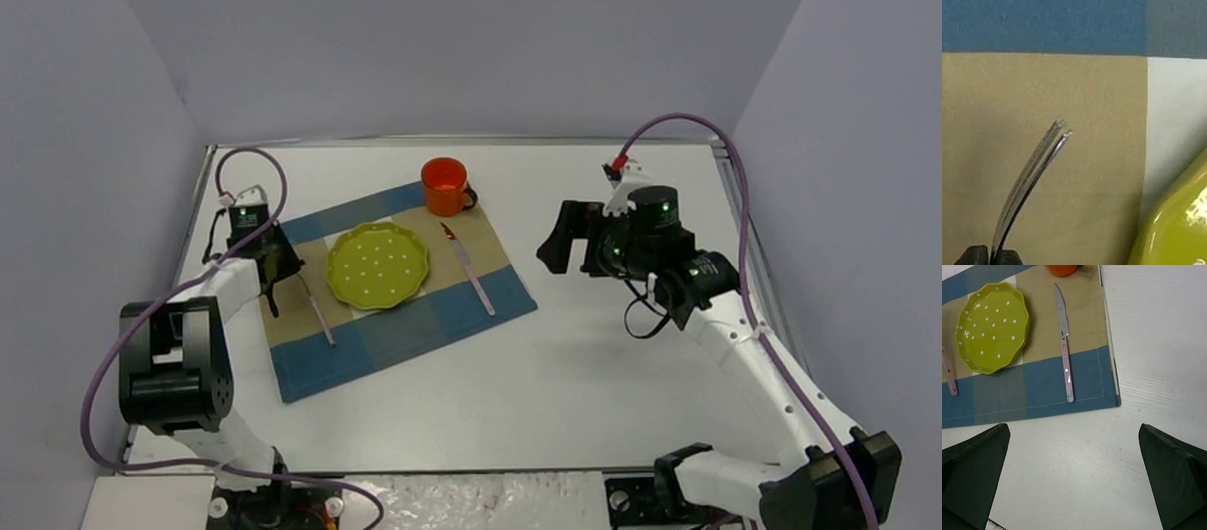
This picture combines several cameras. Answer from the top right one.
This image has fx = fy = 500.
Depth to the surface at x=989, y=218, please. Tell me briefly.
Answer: The camera is 17.6 centimeters from the surface at x=989, y=218.
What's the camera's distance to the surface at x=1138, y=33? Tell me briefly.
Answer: Approximately 19.7 centimeters.
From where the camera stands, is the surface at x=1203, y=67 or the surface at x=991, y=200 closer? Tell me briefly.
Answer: Closer: the surface at x=991, y=200
